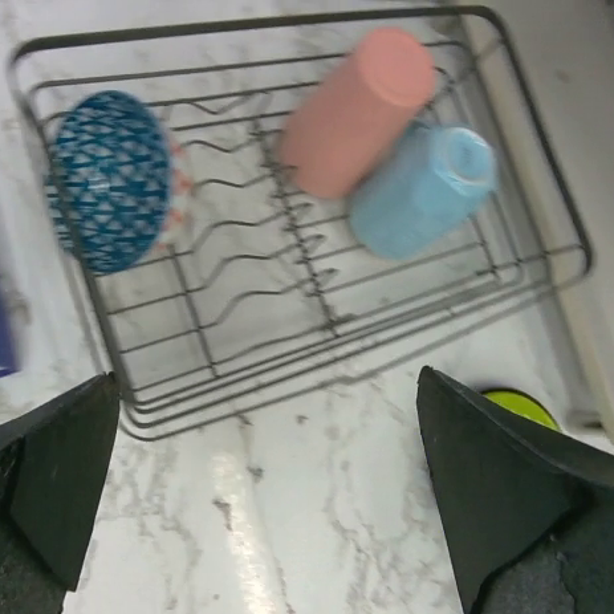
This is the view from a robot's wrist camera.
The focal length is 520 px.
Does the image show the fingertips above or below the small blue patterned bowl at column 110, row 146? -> Below.
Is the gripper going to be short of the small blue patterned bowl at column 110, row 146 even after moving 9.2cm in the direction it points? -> Yep.
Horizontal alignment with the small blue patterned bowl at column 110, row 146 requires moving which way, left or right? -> Left.
